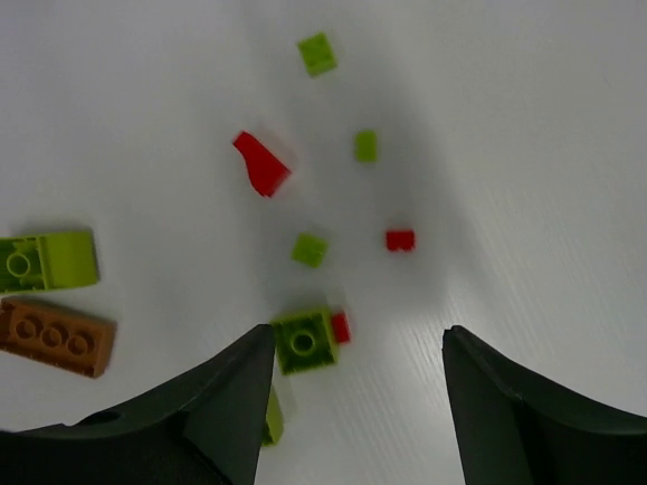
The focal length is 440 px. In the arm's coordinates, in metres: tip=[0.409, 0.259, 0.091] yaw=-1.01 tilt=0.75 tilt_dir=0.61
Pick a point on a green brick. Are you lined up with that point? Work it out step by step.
Green brick: at (316, 50)
Spot straight below the gripper: (367, 291)
Offset right in the image: about -0.026 m
Offset up in the image: about 0.130 m
Image right, in the arm's axes = (cos(yaw), sin(yaw)) = (cos(-1.01), sin(-1.01)) = (0.532, -0.847)
Image up, in the arm's axes = (-sin(yaw), cos(yaw)) = (0.847, 0.532)
Move = offset right * image right + offset up * image up = -0.026 * (0.532, -0.847) + 0.130 * (0.847, 0.532) = (0.096, 0.091) m
New position = tip + move = (0.409, 0.259) + (0.096, 0.091) = (0.505, 0.350) m
Distance to move = sqrt(0.096^2 + 0.091^2) = 0.132 m
Lined up (within 0.02 m)? 0.132 >= 0.02, so no
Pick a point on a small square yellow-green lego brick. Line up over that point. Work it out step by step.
Small square yellow-green lego brick: at (308, 250)
Spot straight below the gripper: (367, 291)
Offset right in the image: about -0.032 m
Offset up in the image: about 0.024 m
Image right, in the arm's axes = (cos(yaw), sin(yaw)) = (cos(-1.01), sin(-1.01)) = (0.532, -0.847)
Image up, in the arm's axes = (-sin(yaw), cos(yaw)) = (0.847, 0.532)
Move = offset right * image right + offset up * image up = -0.032 * (0.532, -0.847) + 0.024 * (0.847, 0.532) = (0.003, 0.040) m
New position = tip + move = (0.409, 0.259) + (0.003, 0.040) = (0.412, 0.299) m
Distance to move = sqrt(0.003^2 + 0.040^2) = 0.040 m
Lined up before the move (within 0.02 m)? 0.040 >= 0.02, so no
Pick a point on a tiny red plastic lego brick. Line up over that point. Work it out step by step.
Tiny red plastic lego brick: at (266, 170)
Spot straight below the gripper: (367, 291)
Offset right in the image: about -0.053 m
Offset up in the image: about 0.068 m
Image right, in the arm's axes = (cos(yaw), sin(yaw)) = (cos(-1.01), sin(-1.01)) = (0.532, -0.847)
Image up, in the arm's axes = (-sin(yaw), cos(yaw)) = (0.847, 0.532)
Move = offset right * image right + offset up * image up = -0.053 * (0.532, -0.847) + 0.068 * (0.847, 0.532) = (0.029, 0.081) m
New position = tip + move = (0.409, 0.259) + (0.029, 0.081) = (0.438, 0.340) m
Distance to move = sqrt(0.029^2 + 0.081^2) = 0.086 m
Lined up before the move (within 0.02 m)? 0.086 >= 0.02, so no
